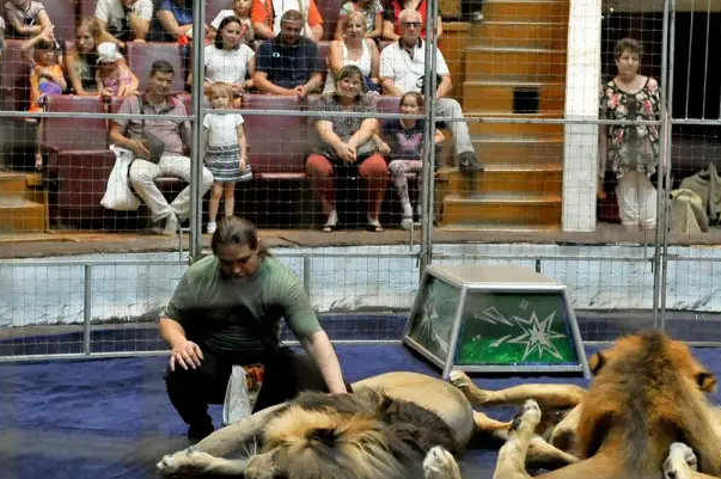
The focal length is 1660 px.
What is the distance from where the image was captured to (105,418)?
7128 mm

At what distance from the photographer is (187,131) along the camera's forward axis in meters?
9.17

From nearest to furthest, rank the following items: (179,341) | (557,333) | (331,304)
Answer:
(179,341) < (557,333) < (331,304)

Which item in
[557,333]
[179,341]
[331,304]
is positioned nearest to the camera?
[179,341]

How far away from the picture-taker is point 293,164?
9.68 m

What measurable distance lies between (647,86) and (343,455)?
5.48 metres

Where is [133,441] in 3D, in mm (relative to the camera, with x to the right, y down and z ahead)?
(-911, 809, 6603)

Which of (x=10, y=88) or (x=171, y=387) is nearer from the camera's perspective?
(x=171, y=387)

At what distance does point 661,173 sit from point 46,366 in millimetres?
3743

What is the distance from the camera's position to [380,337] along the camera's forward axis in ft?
32.0

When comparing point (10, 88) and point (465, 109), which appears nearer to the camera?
point (10, 88)

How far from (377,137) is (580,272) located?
67.1 inches

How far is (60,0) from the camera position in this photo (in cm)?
940

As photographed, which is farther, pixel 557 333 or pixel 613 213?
pixel 613 213

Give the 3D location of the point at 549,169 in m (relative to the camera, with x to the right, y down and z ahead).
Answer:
(1.19, -0.44, 10.54)

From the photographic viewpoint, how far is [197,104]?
8.66 m

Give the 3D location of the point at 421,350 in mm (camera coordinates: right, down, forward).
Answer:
(326, 595, 8894)

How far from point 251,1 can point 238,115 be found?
3.21 ft

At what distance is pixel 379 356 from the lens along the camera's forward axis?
9000 mm

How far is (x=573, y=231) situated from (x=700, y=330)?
0.99 metres

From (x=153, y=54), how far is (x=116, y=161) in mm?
723

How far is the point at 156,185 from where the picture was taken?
9.14 meters

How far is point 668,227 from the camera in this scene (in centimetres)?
1041
